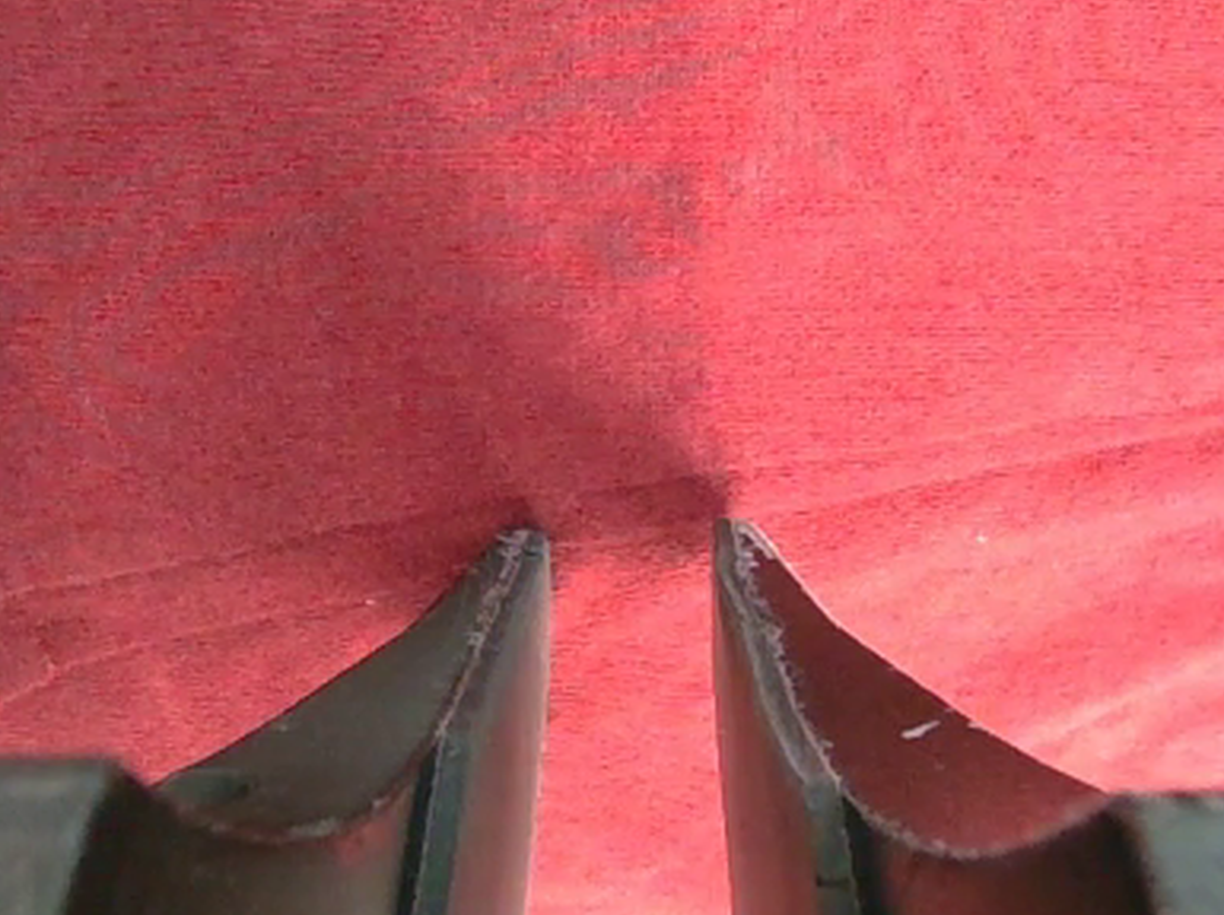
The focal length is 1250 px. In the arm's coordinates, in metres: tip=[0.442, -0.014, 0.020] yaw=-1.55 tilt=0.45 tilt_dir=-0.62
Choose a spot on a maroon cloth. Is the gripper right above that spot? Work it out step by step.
Maroon cloth: pixel (243, 119)
Where the gripper would land: (625, 552)
Gap right in the image ≈ -0.036 m
Gap up in the image ≈ 0.058 m
Image right, in the arm's axes = (cos(yaw), sin(yaw)) = (cos(-1.55), sin(-1.55)) = (0.021, -1.000)
Image up, in the arm's axes = (-sin(yaw), cos(yaw)) = (1.000, 0.021)
Move = gap right · image right + gap up · image up = -0.036 · (0.021, -1.000) + 0.058 · (1.000, 0.021) = (0.057, 0.037) m
Goal = tip + move = (0.442, -0.014) + (0.057, 0.037) = (0.499, 0.023) m
Distance to move = √(0.057² + 0.037²) = 0.068 m
Lined up (within 0.02 m)? 0.068 ≥ 0.02, so no
